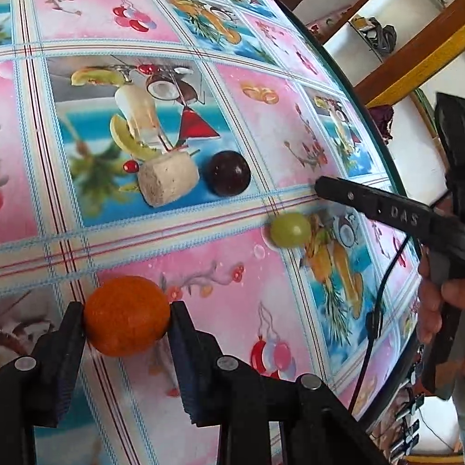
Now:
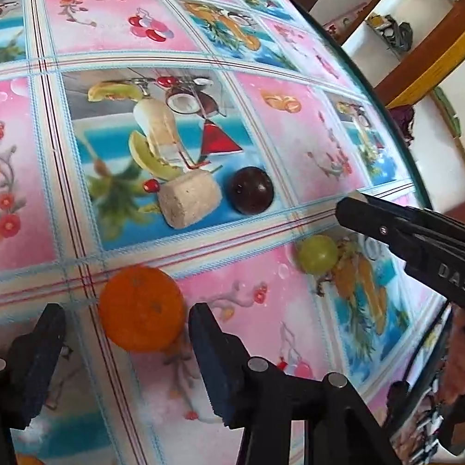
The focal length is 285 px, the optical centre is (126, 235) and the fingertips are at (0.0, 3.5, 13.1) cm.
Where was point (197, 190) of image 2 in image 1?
[175, 169]
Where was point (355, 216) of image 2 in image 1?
[331, 194]
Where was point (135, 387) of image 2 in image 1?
[117, 364]
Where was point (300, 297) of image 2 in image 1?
[276, 278]
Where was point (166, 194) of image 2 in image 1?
[145, 173]
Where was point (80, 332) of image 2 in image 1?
[61, 305]
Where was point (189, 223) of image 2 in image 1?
[167, 201]
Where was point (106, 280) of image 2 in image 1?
[86, 255]
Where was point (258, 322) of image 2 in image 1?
[236, 301]
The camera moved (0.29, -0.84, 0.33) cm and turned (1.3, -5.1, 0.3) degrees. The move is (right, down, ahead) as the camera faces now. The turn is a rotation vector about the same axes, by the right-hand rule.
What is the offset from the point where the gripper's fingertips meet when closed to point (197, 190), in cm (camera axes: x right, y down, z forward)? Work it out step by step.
Match in image 1: (175, 169)
Lens distortion: small
Corrected for the turn = (175, 169) rotated by (-1.3, 5.1, -0.3) degrees = (201, 174)
Disparity in y = 174 − 190 = -16 px
Pixels from centre = 174 − 235 = -61 px
Depth = (focal length × move down − pixels from centre × move ahead) ÷ disparity = (285 × (-0.84) − (-61) × 0.33) ÷ (-16) = (-239.4 − (-20.13)) ÷ (-16) = -219.27 ÷ (-16) = 13.7 cm
Right of the camera ≈ 3.5 cm
Down from the camera ≈ -2.3 cm
Offset = (right, down, depth) − fingertips = (3.5, -2.3, 13.7) − (0.0, 3.5, 13.1) = (3.5, -5.8, 0.6) cm
Between the fingers? no
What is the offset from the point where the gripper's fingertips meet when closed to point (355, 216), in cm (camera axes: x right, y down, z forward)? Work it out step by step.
Match in image 1: (331, 194)
Lens distortion: too large to triangulate
Depth ≈ 12.9 cm
Right of the camera ≈ 13.7 cm
Down from the camera ≈ -1.2 cm
Offset = (right, down, depth) − fingertips = (13.7, -1.2, 12.9) − (0.0, 3.5, 13.1) = (13.7, -4.7, -0.2) cm
Between the fingers? no
